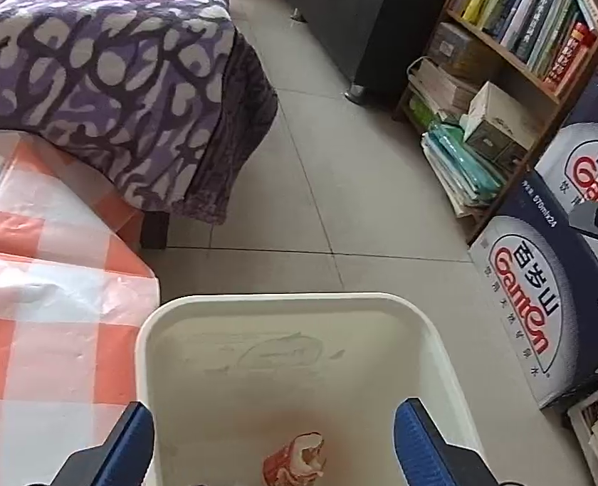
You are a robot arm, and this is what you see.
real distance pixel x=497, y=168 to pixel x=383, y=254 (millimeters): 313
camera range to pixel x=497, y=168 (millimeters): 825
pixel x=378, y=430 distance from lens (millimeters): 370
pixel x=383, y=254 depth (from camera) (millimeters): 779
